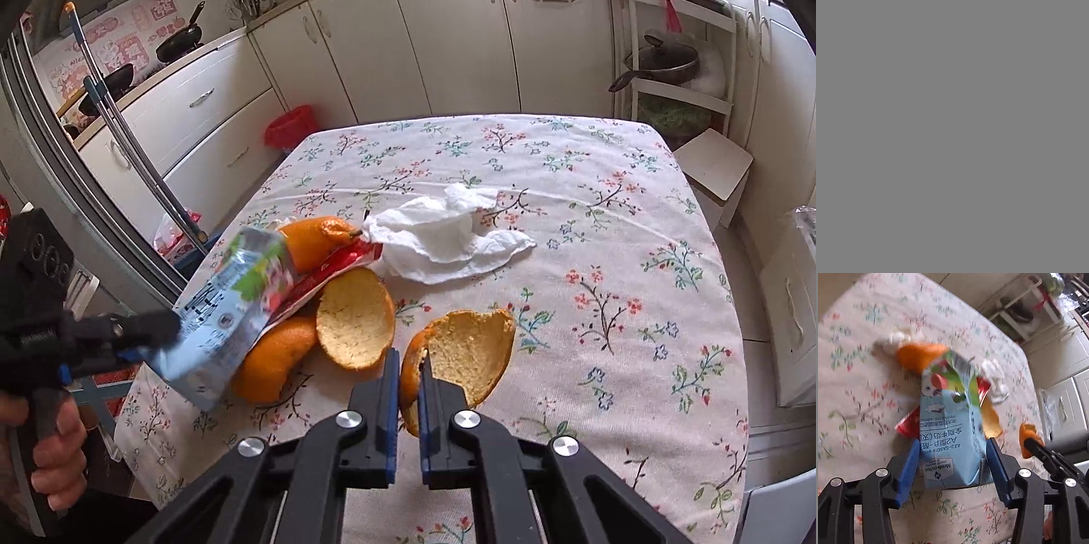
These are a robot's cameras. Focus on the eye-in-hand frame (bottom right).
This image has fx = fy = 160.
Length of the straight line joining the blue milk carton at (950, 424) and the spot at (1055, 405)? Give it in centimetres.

90.5

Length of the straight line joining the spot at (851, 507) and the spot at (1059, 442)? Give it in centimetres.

94.2

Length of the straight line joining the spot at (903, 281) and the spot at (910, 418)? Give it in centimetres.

25.4

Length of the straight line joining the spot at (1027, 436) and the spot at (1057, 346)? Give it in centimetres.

98.4

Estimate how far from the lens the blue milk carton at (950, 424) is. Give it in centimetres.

12.4

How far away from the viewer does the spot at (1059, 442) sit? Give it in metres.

0.742

